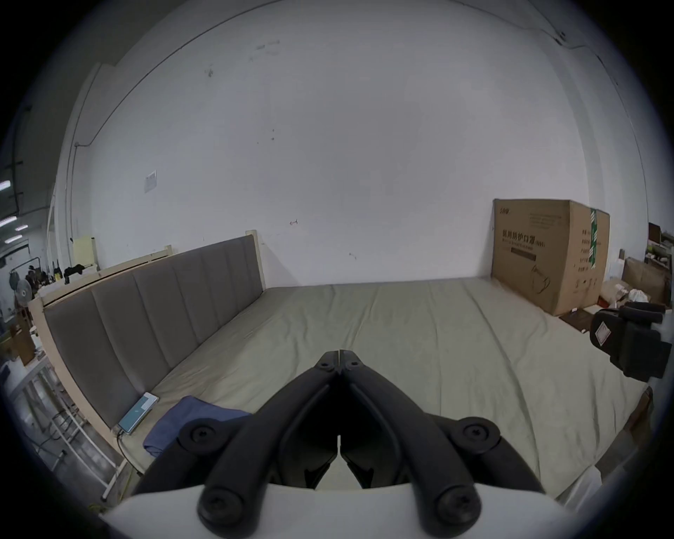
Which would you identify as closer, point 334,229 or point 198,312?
point 198,312

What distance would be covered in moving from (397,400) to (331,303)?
2.927ft

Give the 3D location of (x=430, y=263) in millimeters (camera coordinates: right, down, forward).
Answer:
(564, -41, 1124)

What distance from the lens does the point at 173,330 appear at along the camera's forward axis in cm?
51.8

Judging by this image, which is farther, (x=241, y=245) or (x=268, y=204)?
(x=268, y=204)

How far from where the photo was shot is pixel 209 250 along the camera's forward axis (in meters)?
0.745

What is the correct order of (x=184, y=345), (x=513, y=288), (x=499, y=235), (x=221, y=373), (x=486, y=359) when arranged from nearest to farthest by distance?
1. (x=486, y=359)
2. (x=221, y=373)
3. (x=184, y=345)
4. (x=513, y=288)
5. (x=499, y=235)

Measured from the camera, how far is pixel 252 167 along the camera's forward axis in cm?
107.6

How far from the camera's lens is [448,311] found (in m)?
0.742

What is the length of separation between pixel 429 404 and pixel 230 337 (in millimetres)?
715

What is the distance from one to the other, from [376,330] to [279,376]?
0.364 metres

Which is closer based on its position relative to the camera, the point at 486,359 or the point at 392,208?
the point at 486,359

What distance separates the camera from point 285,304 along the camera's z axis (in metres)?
0.972

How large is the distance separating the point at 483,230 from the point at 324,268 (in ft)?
3.434

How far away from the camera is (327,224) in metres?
1.133

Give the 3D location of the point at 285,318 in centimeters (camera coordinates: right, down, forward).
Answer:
(-22.5, 20.6, 83.0)

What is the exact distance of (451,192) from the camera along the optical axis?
992mm

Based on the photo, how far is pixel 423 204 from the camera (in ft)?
3.402

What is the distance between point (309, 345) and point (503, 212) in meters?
1.264

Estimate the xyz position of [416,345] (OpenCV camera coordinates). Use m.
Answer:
(0.247, 0.236, 0.568)

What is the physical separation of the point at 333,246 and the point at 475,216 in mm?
906

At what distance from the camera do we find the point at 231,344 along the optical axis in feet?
2.126

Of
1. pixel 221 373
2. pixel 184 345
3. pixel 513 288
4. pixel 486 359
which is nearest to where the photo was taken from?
pixel 486 359
